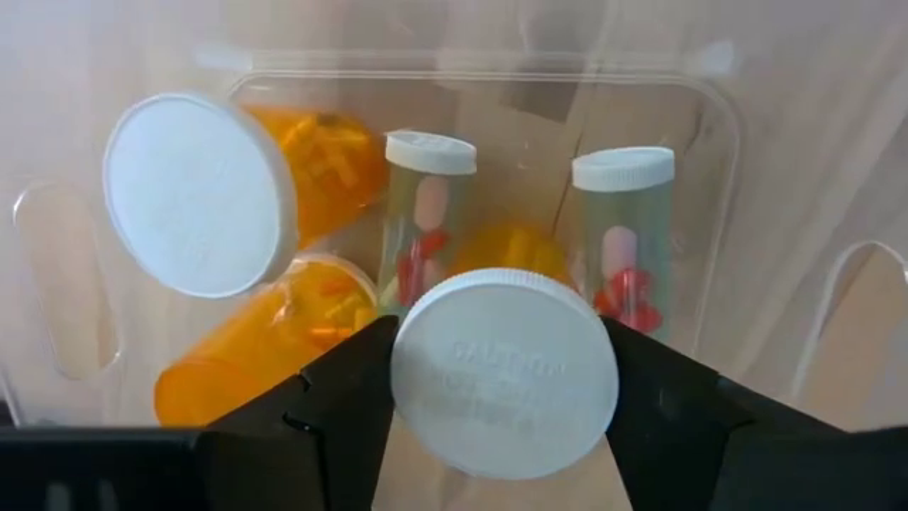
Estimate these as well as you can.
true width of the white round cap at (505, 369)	4.4 centimetres
